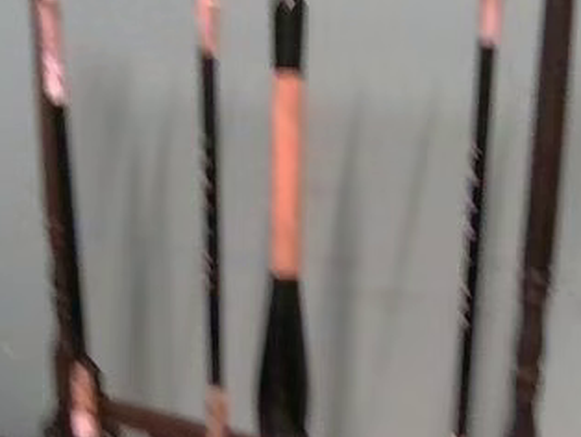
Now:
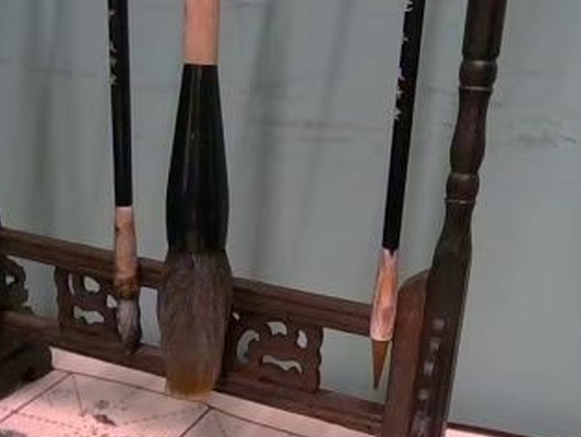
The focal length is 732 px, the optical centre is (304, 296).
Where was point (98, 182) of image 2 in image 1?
[188, 345]
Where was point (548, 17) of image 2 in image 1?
out of view
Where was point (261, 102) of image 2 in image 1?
[338, 275]
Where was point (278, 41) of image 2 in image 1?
[352, 222]
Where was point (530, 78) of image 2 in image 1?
out of view
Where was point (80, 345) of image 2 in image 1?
out of view
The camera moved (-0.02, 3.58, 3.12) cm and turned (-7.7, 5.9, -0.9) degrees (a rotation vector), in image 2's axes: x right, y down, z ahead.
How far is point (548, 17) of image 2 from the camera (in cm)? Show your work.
Match in image 1: out of view, so can't triangulate
Depth ≈ 34.6 cm
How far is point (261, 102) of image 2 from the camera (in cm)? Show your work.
Match in image 1: (338, 275)
Lens distortion: small
Without the rotation = (338, 275) rotated by (7.7, -5.9, 0.9) degrees = (264, 175)
Shift in y = 175 − 102 = 73 px
Pixels from centre = 175 − 296 = -121 px
Depth = (focal length × move down − pixels from centre × move ahead) ÷ shift = (732 × 3.58 − (-121) × 3.12) ÷ 73 = (2620.56 − (-377.52)) ÷ 73 = 2998.08 ÷ 73 = 41.1 cm
